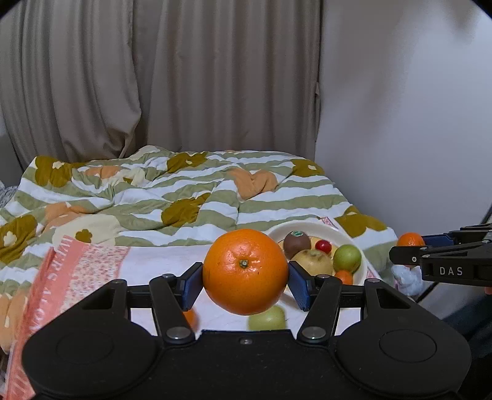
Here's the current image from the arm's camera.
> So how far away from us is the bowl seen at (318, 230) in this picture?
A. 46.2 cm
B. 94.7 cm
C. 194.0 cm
A. 46.2 cm
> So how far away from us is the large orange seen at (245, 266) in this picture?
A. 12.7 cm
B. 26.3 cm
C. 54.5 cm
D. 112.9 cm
A. 12.7 cm
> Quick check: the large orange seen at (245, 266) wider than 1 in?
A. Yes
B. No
A. Yes
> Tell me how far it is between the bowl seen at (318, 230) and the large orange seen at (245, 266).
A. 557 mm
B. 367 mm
B. 367 mm
